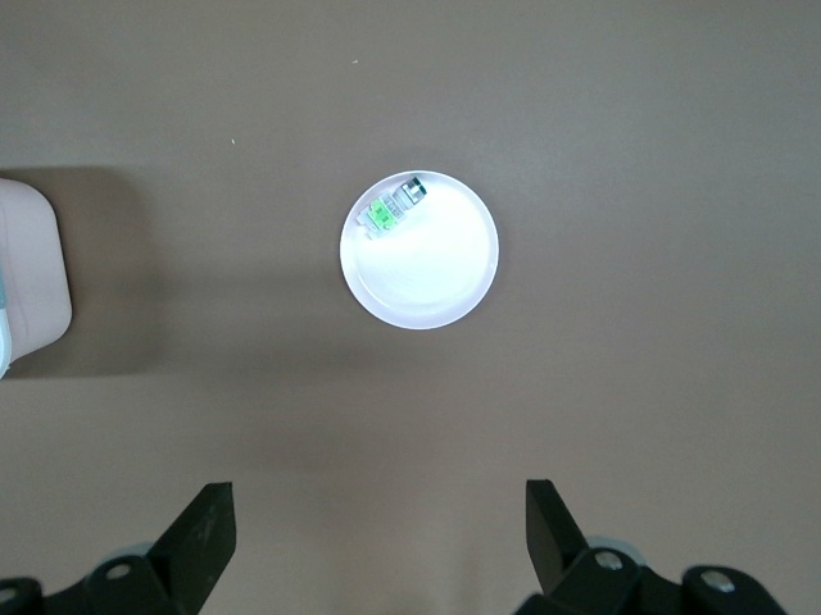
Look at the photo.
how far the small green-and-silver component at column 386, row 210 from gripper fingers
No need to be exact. Close to 0.43 m.
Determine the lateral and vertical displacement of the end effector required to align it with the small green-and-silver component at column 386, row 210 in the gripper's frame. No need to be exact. Move 0.02 m to the left and 0.12 m up.
